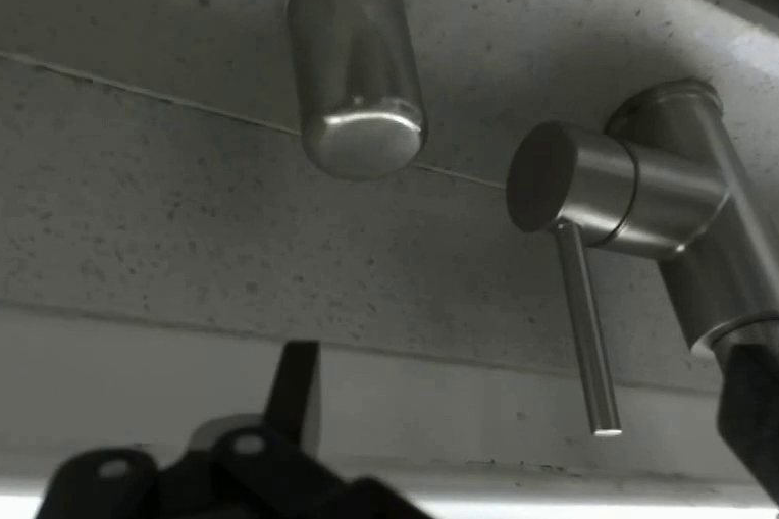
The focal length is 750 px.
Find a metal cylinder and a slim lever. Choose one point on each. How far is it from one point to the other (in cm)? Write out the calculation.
Metal cylinder: at (350, 37), depth ~ 25.2 cm
Slim lever: at (585, 322), depth ~ 26.6 cm
Gap across the image ~ 12.8 cm
Depth gap = 26.6 - 25.2 = 1.4 cm
Distance = sqrt(gap across the image**2 + depth gap**2) = sqrt(12.8**2 + 1.4**2) = 12.9 cm
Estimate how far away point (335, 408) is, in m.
0.269
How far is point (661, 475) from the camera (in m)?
0.293
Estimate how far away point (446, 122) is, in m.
0.343
